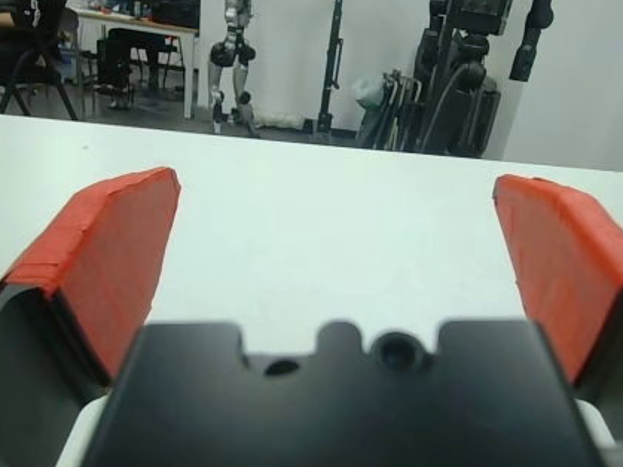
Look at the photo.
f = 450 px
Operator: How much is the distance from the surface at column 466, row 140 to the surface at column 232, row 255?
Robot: They're about 1730 millimetres apart.
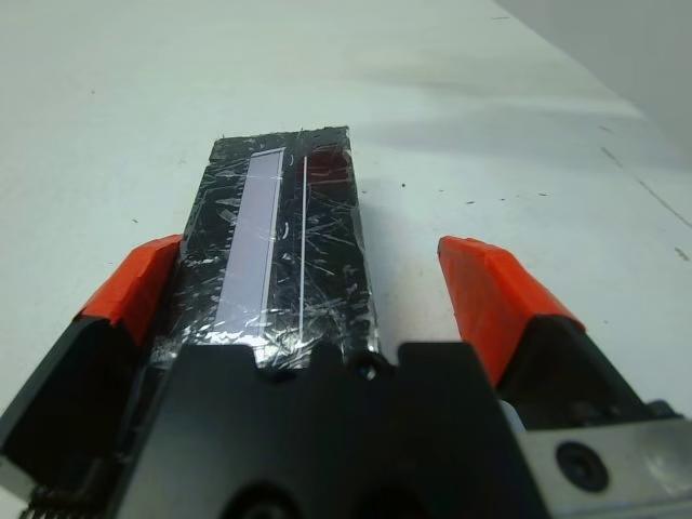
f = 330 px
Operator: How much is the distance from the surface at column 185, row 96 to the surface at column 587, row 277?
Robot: They're about 261 millimetres apart.
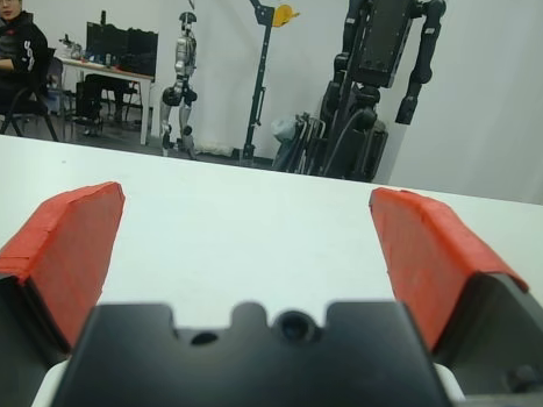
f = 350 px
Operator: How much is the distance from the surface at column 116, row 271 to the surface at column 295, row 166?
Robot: They're about 2331 millimetres apart.
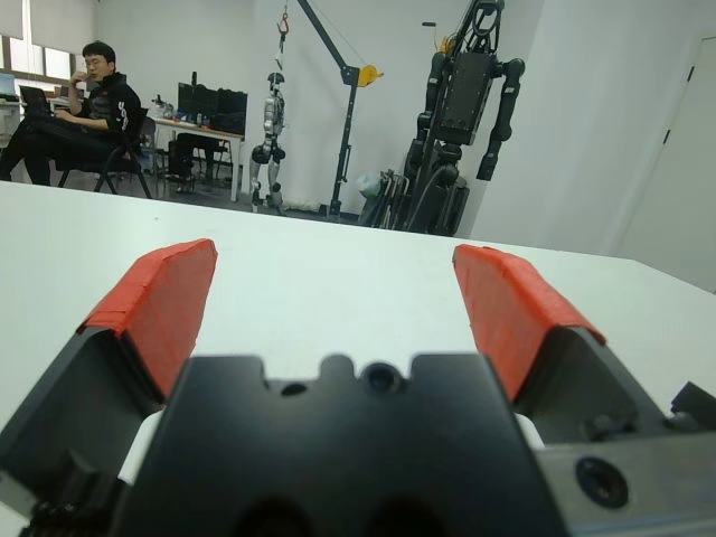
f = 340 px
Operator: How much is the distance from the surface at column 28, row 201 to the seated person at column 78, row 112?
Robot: They're about 2372 millimetres apart.
